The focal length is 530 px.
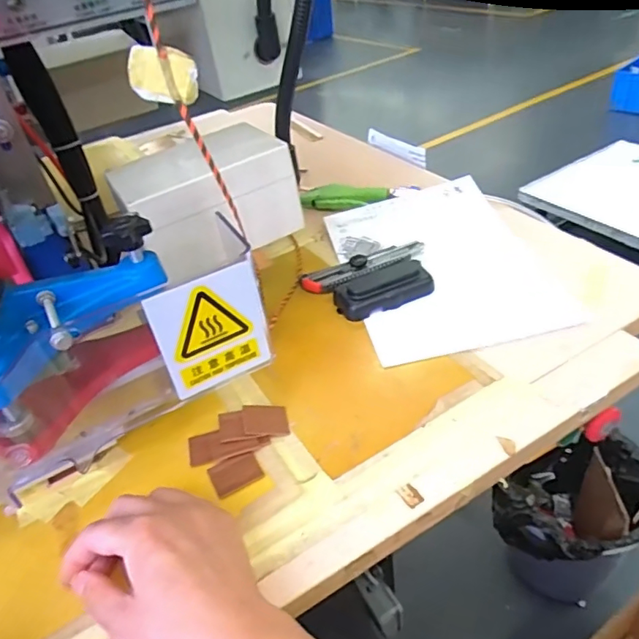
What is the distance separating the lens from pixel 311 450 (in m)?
0.444

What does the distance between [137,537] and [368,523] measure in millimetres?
163

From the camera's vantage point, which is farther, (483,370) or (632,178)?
(632,178)

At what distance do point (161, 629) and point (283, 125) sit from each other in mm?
434

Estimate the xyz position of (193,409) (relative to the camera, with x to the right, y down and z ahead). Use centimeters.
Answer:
(-11.2, 7.9, 47.2)

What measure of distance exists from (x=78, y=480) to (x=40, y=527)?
0.043 meters

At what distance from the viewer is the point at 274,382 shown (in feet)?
1.689

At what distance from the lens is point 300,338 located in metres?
0.552

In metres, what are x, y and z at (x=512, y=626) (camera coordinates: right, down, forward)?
(0.386, 0.615, 1.070)

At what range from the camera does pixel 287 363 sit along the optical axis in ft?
1.733

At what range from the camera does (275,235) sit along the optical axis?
53.4 cm

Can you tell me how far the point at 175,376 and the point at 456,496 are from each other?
0.765 ft

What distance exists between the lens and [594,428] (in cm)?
50.4

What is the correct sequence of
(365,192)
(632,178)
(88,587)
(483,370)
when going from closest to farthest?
(88,587)
(483,370)
(365,192)
(632,178)

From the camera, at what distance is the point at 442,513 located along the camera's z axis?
40.9cm

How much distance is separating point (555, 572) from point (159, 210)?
1.045 metres

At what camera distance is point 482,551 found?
1129mm

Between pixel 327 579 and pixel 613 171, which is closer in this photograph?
pixel 327 579

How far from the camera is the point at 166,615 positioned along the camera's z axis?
0.299 meters

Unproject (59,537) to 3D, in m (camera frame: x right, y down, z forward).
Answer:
(-0.200, 0.168, 0.411)

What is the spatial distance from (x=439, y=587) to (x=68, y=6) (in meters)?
1.171

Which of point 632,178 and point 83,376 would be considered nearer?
point 83,376

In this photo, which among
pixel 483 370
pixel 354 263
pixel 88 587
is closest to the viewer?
pixel 88 587
